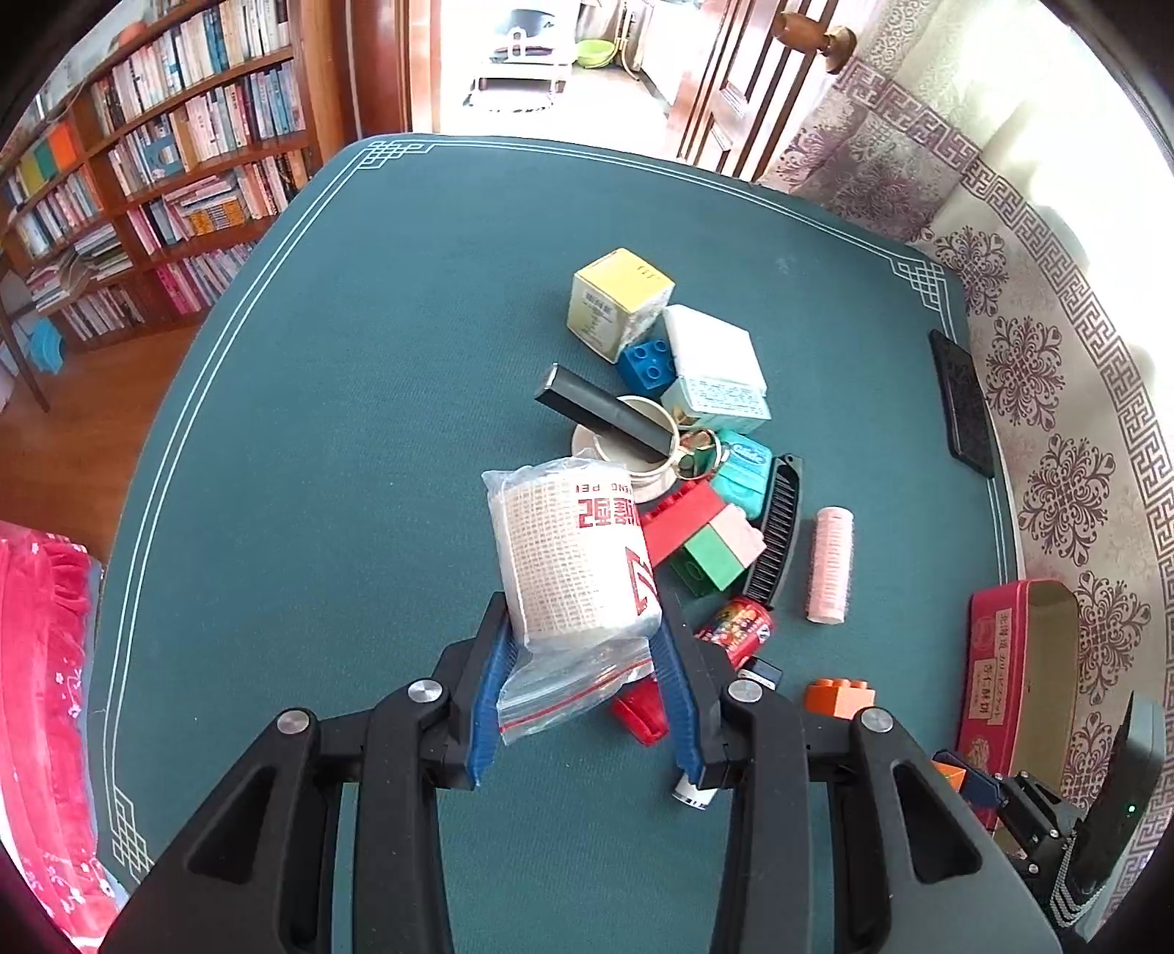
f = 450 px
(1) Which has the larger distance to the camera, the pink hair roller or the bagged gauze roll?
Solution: the pink hair roller
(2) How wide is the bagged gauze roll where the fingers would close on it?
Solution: about 35mm
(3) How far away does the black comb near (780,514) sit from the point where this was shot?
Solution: about 250mm
